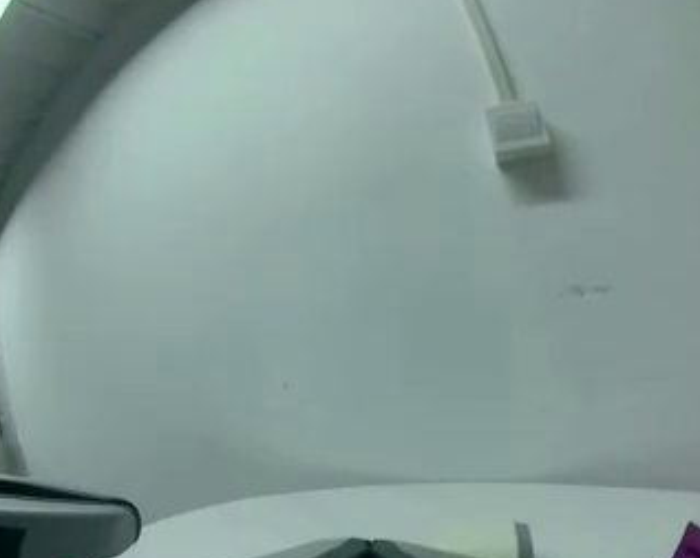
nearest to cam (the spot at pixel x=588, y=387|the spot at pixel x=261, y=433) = the spot at pixel x=588, y=387
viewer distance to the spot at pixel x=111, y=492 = 104.5cm
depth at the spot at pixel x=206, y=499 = 78.6cm
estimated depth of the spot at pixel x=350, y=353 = 63.0cm
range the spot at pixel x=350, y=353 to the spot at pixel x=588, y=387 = 43.1cm
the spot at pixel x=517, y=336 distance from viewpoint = 50.6cm
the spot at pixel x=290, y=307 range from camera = 69.6cm
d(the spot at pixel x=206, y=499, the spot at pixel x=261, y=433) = 35.3cm
